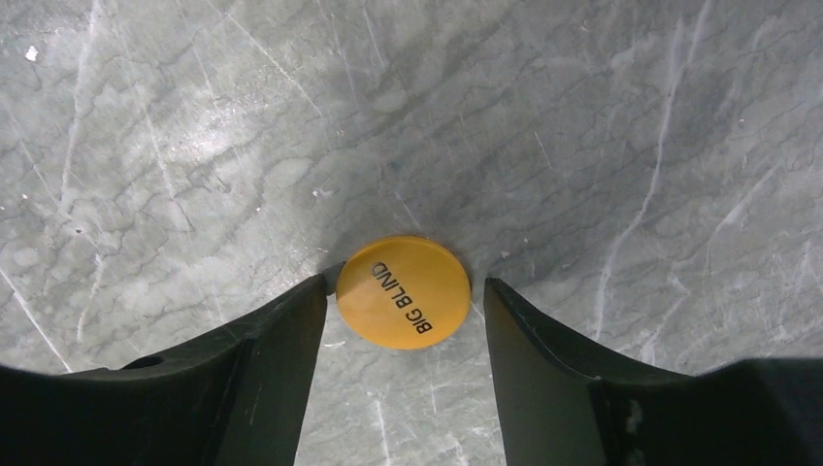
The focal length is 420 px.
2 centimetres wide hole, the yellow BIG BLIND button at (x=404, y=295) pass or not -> Nope.
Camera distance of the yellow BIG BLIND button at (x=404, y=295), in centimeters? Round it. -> 15
